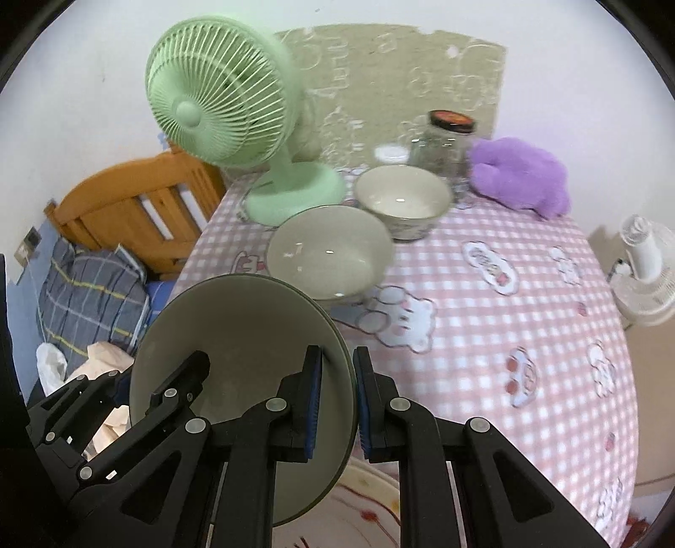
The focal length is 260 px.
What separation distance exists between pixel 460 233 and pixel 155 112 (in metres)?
0.441

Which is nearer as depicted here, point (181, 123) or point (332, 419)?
point (332, 419)

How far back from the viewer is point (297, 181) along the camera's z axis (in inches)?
16.03

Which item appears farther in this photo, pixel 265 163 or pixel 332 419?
pixel 265 163

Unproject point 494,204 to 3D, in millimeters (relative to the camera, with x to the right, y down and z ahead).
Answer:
(276, -147, 372)

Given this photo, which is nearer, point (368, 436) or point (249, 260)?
point (368, 436)

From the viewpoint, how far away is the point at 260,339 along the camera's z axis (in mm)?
137

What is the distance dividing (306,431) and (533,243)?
42.2cm

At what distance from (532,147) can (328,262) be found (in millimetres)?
420

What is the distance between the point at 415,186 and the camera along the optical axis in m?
0.327

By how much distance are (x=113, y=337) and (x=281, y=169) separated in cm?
70.0

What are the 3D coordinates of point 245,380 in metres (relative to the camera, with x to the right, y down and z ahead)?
(-0.054, 0.055, 0.143)

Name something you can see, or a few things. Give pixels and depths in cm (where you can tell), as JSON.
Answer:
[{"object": "large pale bowl", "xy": [329, 253], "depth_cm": 29.2}, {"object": "pink checked table", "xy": [506, 304], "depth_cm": 27.0}, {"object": "white fan", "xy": [646, 270]}, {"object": "green fan", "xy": [220, 97], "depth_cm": 17.7}, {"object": "purple plush toy", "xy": [519, 173], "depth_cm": 32.1}, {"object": "grey-green plate", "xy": [236, 321], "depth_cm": 13.4}]

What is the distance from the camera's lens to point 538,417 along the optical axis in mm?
188

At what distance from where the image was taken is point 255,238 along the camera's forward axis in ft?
1.210

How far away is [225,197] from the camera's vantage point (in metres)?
0.447

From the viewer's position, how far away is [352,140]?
16.53 inches

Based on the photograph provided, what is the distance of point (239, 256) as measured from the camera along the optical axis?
1.152ft
